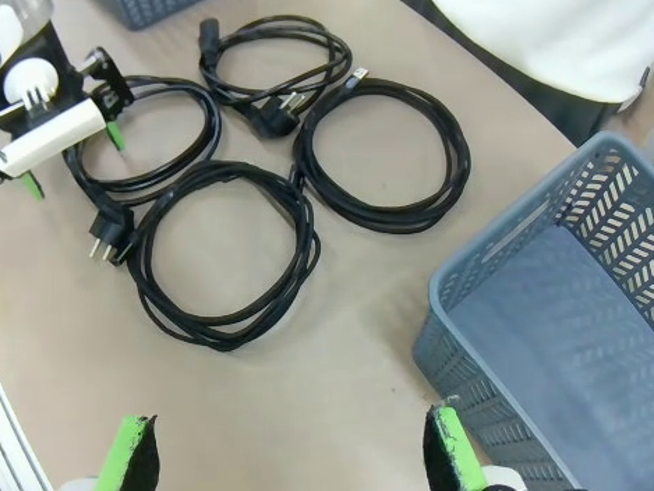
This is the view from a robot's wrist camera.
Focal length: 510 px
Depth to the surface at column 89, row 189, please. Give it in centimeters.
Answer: 43.0
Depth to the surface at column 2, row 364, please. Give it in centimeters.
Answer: 37.9
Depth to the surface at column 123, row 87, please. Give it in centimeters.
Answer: 40.9
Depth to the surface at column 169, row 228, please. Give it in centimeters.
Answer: 44.1
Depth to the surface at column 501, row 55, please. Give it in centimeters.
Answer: 51.4
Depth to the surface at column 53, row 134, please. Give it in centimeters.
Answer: 29.4
